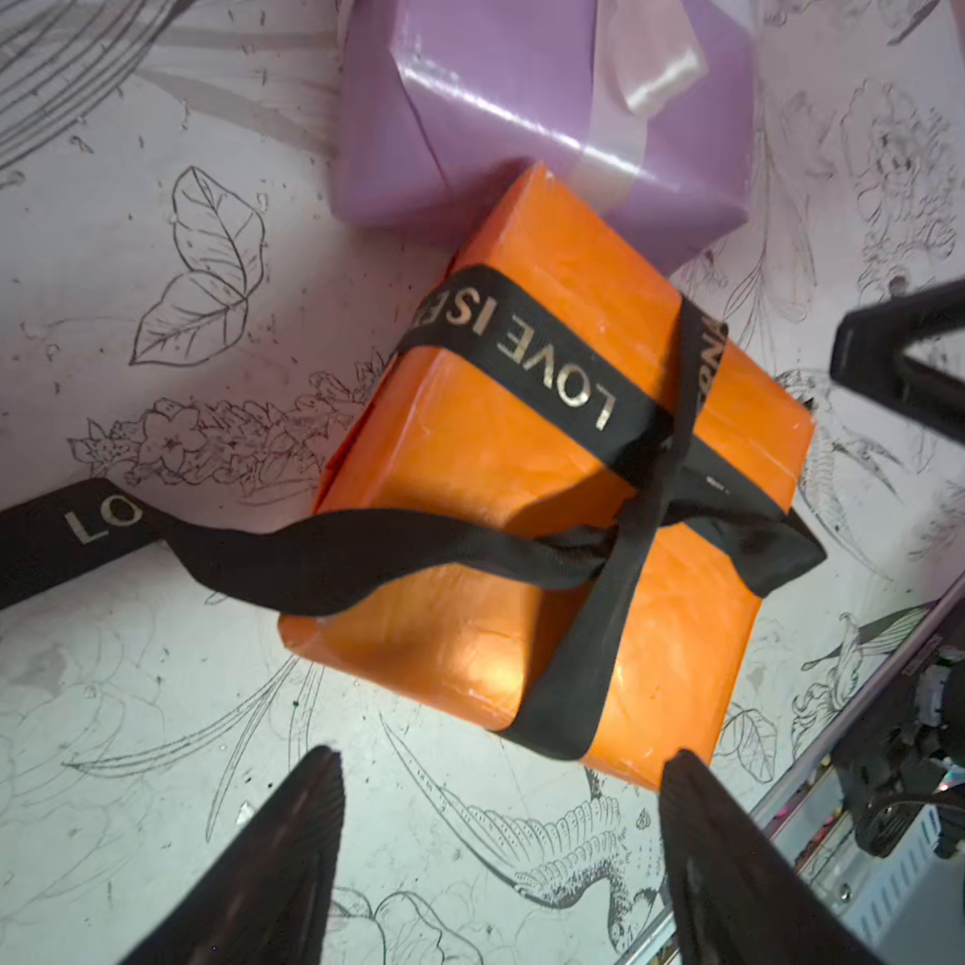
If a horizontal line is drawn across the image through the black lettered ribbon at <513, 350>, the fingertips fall below it.
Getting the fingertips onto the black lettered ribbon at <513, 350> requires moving 2mm right, 51mm up and 79mm forward.
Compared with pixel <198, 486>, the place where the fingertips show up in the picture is lower.
